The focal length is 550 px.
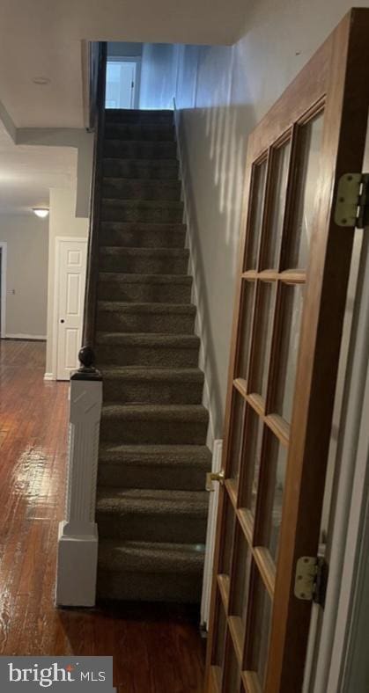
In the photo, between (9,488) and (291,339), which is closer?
(291,339)

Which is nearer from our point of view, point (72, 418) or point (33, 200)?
point (72, 418)

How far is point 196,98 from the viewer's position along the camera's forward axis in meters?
4.34

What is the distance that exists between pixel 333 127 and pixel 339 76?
0.08 meters

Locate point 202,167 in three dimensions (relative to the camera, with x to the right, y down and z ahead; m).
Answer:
(0.13, -1.27, 3.87)

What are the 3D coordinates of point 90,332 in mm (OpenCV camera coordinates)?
(-511, -74, 2967)

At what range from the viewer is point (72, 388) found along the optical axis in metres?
2.51

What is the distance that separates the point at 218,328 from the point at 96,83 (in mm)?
2280

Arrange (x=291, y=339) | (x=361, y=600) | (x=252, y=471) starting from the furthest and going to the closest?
(x=252, y=471), (x=291, y=339), (x=361, y=600)

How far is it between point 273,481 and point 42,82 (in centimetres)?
309

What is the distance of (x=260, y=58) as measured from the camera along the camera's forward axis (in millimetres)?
2209

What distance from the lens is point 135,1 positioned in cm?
241

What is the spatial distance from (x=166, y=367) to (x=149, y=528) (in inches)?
43.3

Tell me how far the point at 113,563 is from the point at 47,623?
1.27ft

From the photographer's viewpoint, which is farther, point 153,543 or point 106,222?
point 106,222

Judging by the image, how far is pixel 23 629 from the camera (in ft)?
7.84

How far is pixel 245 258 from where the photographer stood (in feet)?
5.39

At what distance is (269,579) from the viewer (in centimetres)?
119

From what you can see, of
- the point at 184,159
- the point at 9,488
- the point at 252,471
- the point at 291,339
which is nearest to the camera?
the point at 291,339

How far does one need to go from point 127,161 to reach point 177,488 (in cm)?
324

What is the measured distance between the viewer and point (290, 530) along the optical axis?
1.03 metres

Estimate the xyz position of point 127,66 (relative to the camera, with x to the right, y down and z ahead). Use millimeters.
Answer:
(-822, -4029, 7863)

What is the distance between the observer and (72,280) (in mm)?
7203
